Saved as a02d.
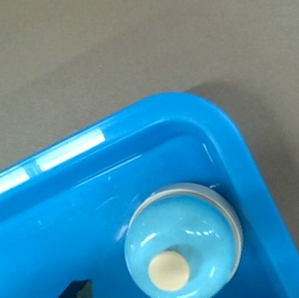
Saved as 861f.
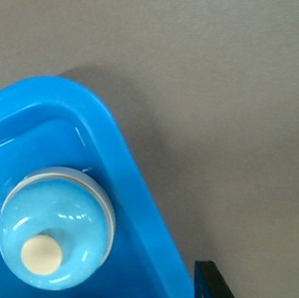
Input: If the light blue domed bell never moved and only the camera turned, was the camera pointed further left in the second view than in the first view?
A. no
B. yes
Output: A.
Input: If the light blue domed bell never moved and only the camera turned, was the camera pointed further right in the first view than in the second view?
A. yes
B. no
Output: B.
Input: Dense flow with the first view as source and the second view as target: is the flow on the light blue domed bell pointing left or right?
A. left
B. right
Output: A.
